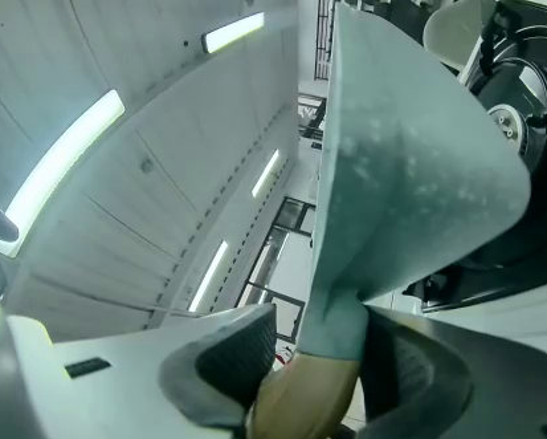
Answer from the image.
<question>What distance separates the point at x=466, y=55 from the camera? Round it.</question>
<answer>The camera is 0.4 m from the point at x=466, y=55.</answer>
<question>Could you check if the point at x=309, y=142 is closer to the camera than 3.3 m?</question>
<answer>no</answer>
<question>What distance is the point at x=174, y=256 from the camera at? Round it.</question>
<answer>2.7 m.</answer>
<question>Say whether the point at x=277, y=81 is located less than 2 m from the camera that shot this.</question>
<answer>no</answer>
